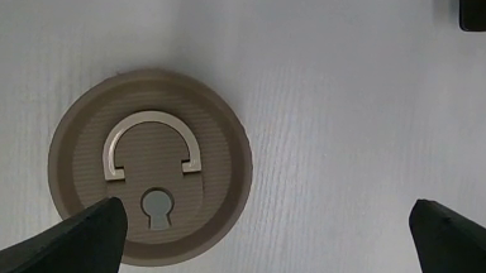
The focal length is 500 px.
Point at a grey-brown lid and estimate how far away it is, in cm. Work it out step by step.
Position in the image: (151, 138)
Endpoints: (74, 106), (233, 224)
Apparent size = sqrt((233 - 74)^2 + (224 - 106)^2) = 198 px
Physical size: about 11.5 cm
Depth = focal length * physical size / apparent size = 500 * 11.5 / 198 = 29.0 cm
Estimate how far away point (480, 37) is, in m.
0.329
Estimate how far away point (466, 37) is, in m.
0.327
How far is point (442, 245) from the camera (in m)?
0.125
